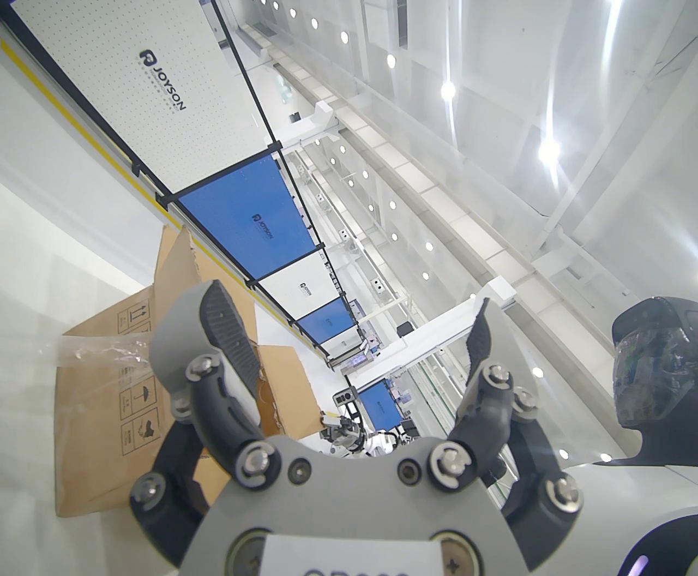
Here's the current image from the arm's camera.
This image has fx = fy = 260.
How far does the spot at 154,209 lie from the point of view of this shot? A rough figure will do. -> 209 cm.
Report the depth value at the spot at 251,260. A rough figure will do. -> Estimated at 330 cm.
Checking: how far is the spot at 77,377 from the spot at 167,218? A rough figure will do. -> Around 245 cm, point to point.
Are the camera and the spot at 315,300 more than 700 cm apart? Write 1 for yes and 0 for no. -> 0
